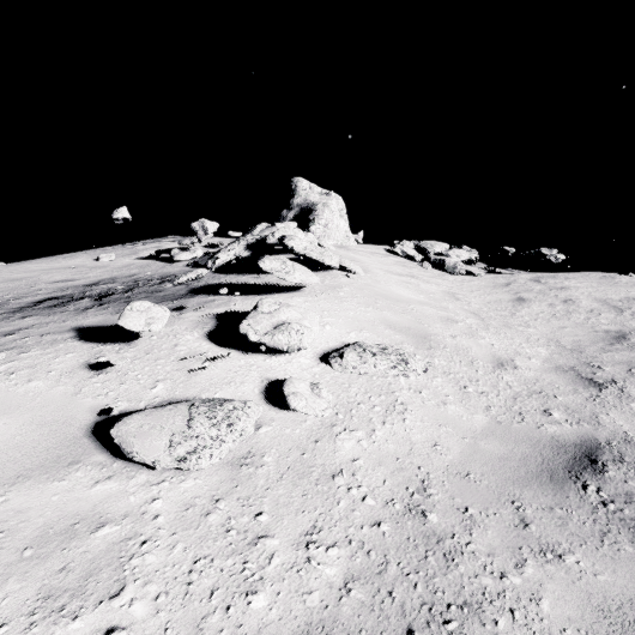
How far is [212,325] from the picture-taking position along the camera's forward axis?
5.11 meters

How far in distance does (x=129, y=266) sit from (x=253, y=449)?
9.31 m

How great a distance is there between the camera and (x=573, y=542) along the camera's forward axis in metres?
2.29

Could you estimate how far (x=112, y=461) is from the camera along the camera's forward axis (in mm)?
2904

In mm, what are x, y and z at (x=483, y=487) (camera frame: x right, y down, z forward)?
(1254, 1280, 2860)

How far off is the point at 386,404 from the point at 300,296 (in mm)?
3017

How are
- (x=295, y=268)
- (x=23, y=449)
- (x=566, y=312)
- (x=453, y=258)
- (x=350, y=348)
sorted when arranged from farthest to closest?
(x=453, y=258)
(x=566, y=312)
(x=295, y=268)
(x=350, y=348)
(x=23, y=449)

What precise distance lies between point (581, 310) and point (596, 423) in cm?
647

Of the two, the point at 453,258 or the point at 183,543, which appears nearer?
the point at 183,543

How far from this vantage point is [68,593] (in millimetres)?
1944

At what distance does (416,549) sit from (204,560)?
4.08ft

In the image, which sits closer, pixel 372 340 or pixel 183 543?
pixel 183 543

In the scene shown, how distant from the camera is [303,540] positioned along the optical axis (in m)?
2.33

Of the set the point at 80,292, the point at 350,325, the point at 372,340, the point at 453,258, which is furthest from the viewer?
the point at 453,258

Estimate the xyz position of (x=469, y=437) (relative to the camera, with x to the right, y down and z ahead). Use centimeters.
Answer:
(143, 114, 359)

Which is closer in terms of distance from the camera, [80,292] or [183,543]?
[183,543]

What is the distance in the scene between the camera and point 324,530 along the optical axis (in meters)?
2.42

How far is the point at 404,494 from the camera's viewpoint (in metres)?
2.78

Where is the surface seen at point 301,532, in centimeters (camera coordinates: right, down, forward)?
(-10, 135, 240)

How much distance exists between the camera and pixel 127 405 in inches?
138

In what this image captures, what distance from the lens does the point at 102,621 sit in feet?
5.99

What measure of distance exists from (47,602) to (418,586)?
1879 mm

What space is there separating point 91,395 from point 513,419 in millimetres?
4192
